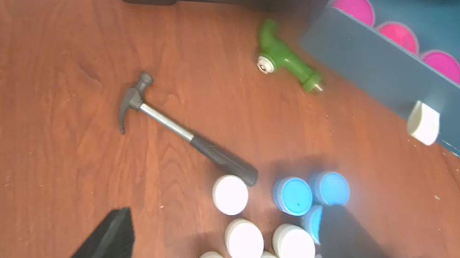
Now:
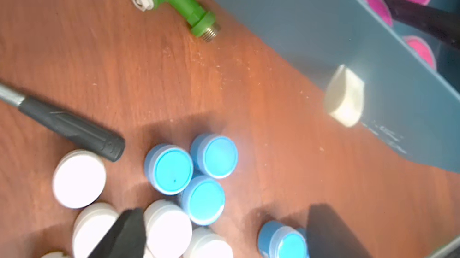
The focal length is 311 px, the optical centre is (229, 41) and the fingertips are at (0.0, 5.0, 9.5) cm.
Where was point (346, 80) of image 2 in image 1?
[422, 110]
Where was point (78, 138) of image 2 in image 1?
[227, 166]
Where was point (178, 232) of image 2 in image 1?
[303, 248]
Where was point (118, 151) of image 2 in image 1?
[254, 179]
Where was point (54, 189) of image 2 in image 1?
[214, 201]
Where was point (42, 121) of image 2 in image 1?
[203, 152]
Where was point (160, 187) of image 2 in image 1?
[287, 209]
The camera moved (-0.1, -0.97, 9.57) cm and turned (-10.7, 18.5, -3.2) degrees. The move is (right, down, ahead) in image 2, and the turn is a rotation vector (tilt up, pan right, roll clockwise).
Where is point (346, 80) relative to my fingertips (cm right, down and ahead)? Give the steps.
In image 1: (422, 110)
Lens distortion: small
With the camera's turn undone = (422, 110) rotated by (10.7, -18.5, 3.2) degrees = (298, 52)
Disparity in x = 298 - 346 = -48 px
Pixels from centre = 298 - 229 = 69 px
Depth = (focal length * move right - pixels from centre * move ahead) / disparity = (311 * (-0.1) - 69 * 9.57) / (-48) = (-31.1 - 660.33) / (-48) = -691.43 / (-48) = 14.4 cm
Right of the camera = (x - centre x) * depth / focal length = (346 - 229) * 14.4 / 311 = 5.4 cm
Down from the camera = (y - centre y) * depth / focal length = (80 - 41) * 14.4 / 311 = 1.8 cm
Offset = (right, down, depth) - fingertips = (5.4, 1.8, 14.4) - (0.0, 5.0, 9.5) = (5.4, -3.2, 4.9) cm
If I closed now, would that point be between the fingertips? no
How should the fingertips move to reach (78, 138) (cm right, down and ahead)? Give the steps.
In image 1: (227, 166)
Lens distortion: small
With the camera's turn undone = (227, 166) rotated by (10.7, -18.5, 3.2) degrees = (120, 104)
Disparity in x = 120 - 78 = 42 px
Pixels from centre = 120 - 229 = -109 px
Depth = (focal length * move right - pixels from centre * move ahead) / disparity = (311 * (-0.1) - (-109) * 9.57) / 42 = (-31.1 - (-1043.13)) / 42 = 1012.03 / 42 = 24.1 cm
Right of the camera: about -11.6 cm
Down from the camera: about 7.0 cm
Offset = (right, down, depth) - fingertips = (-11.6, 7.0, 24.1) - (0.0, 5.0, 9.5) = (-11.6, 2.0, 14.6) cm
If I closed now, would that point be between the fingertips? no
